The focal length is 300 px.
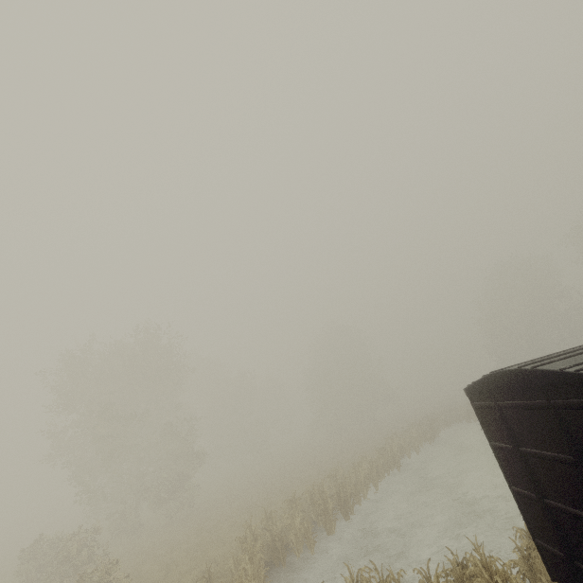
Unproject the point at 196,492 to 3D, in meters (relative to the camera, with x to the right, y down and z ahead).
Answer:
(-8.13, 17.29, 26.05)

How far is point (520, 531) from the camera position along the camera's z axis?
8.57 m

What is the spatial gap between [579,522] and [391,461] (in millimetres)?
20844

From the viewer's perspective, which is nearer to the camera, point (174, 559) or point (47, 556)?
point (174, 559)

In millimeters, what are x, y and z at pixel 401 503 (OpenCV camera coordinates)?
(6201, 11982, 17107)

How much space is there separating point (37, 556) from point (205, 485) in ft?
76.4

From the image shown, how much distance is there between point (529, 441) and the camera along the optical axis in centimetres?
556

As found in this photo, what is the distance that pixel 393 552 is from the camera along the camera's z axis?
1247cm

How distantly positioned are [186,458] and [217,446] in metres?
19.7

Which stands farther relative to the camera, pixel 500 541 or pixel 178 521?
pixel 178 521

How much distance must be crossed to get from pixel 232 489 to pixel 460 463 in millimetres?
21274

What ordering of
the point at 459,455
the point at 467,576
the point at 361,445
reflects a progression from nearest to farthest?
the point at 467,576
the point at 459,455
the point at 361,445

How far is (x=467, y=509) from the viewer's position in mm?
14386

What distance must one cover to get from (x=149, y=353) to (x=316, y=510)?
20794mm

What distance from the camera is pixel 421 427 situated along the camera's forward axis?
29565 millimetres

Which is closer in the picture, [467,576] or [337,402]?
[467,576]

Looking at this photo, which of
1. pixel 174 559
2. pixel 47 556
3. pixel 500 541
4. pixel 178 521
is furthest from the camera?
pixel 178 521

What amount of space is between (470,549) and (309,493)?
8.47 m

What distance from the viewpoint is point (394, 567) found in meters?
11.4
